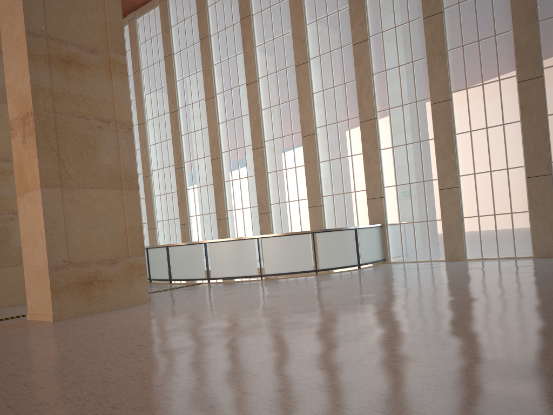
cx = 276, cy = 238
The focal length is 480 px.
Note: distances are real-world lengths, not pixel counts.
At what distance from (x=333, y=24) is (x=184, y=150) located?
11.9 meters

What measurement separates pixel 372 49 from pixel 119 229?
13.9 m

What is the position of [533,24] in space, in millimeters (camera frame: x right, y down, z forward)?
(9183, -7661, 17053)

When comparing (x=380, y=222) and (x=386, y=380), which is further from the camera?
(x=380, y=222)

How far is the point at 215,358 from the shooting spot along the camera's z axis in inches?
273

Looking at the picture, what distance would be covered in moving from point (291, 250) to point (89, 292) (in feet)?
26.3

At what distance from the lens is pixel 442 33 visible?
19076 mm

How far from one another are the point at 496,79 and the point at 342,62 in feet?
22.9

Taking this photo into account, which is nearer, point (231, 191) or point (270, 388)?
point (270, 388)

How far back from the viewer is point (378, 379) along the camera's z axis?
529cm

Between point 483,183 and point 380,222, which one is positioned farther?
point 380,222

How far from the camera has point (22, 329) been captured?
11.6 meters

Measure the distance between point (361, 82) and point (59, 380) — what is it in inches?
736

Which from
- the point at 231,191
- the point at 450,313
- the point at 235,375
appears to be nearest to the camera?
the point at 235,375

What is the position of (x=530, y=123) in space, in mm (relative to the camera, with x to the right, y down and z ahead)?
(9205, -4177, 17312)

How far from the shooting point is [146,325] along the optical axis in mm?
10552

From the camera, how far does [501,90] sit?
18.0 metres

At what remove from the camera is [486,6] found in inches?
713

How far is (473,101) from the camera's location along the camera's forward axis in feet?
61.2

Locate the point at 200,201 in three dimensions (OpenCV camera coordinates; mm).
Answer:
(-4622, -2271, 28904)

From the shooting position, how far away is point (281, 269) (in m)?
18.8

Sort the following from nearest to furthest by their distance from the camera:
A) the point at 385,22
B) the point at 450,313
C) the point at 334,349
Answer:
the point at 334,349
the point at 450,313
the point at 385,22

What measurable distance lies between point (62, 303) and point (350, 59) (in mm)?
16297
